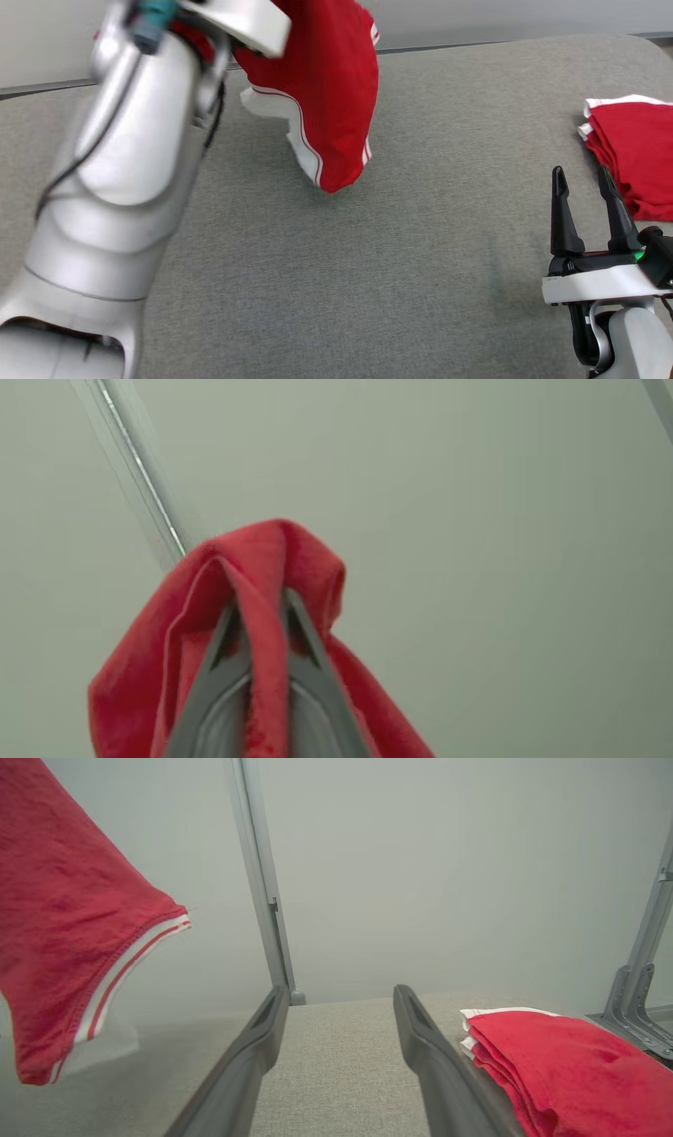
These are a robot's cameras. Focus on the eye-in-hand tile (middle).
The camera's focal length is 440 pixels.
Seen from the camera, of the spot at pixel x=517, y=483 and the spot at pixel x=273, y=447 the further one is the spot at pixel x=517, y=483.
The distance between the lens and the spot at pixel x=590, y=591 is 81.0 cm.
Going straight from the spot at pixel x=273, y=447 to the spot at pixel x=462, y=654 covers 40.8 cm.
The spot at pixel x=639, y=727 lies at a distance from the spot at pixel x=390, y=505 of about 59.0 cm.
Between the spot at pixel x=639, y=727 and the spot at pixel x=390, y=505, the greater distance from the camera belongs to the spot at pixel x=639, y=727.
